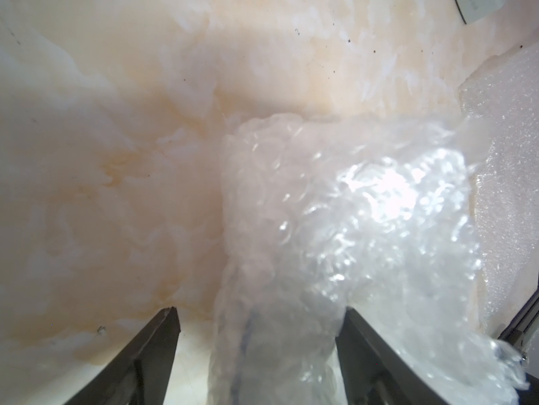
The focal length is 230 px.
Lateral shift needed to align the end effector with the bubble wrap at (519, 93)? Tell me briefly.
34.7 centimeters to the right, roughly.
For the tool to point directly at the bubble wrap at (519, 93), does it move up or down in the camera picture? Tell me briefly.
Direction: up.
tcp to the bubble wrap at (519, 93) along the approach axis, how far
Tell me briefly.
25.4 centimeters in the pointing direction.
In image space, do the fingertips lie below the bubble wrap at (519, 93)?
Yes.
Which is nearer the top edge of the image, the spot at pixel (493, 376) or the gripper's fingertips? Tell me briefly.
The gripper's fingertips are closer to the top edge than the spot at pixel (493, 376).
